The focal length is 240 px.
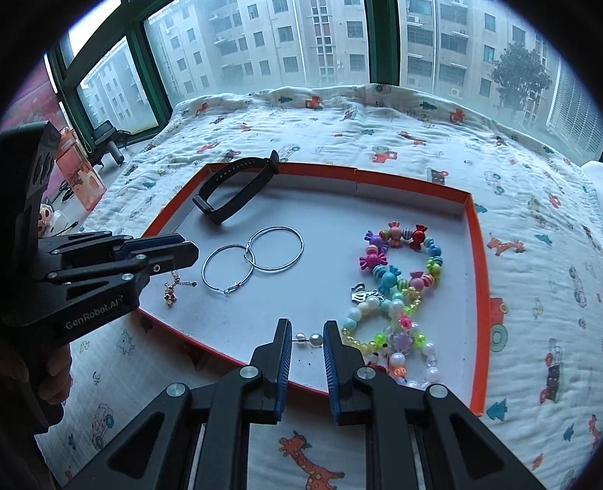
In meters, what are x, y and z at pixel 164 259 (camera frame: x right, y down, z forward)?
(-0.091, 0.008, 0.140)

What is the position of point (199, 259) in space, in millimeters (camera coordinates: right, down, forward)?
(-95, 13, 209)

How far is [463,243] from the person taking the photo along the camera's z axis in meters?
0.18

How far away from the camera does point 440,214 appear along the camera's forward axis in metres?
0.20

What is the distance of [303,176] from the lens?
24.4 cm

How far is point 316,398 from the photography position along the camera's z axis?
123 mm

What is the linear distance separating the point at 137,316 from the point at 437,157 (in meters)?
0.39

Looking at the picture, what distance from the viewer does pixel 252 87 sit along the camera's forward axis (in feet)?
1.53

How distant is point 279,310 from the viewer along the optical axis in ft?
0.55

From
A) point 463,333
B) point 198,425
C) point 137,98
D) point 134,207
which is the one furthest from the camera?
point 137,98

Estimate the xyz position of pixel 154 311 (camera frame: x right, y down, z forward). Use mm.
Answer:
(-133, 57, 179)

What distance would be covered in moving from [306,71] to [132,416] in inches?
23.40

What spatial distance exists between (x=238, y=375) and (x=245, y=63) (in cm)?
59.0

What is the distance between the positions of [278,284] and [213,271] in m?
0.06

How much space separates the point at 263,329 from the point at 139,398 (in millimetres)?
123

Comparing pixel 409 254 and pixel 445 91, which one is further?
pixel 445 91

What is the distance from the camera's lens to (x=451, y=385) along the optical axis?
0.363 feet

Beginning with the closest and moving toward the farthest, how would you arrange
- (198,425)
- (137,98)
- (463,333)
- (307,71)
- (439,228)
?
1. (198,425)
2. (463,333)
3. (439,228)
4. (307,71)
5. (137,98)

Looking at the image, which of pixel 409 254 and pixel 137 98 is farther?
pixel 137 98

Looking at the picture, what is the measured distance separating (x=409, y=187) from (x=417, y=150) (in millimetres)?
118

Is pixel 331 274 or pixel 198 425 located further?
pixel 331 274

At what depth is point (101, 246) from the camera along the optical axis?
0.13 meters

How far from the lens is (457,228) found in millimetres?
190
